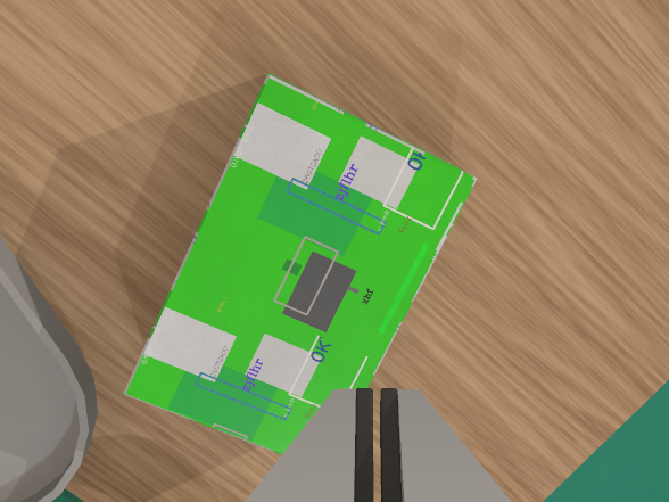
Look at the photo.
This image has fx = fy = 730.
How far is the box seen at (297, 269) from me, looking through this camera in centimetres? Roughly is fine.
Roughly 25 cm
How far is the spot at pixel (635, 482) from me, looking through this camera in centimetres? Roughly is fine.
Roughly 33 cm
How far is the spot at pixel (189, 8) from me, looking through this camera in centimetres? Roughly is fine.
Roughly 26 cm
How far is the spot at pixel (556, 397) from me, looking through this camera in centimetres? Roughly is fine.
Roughly 31 cm
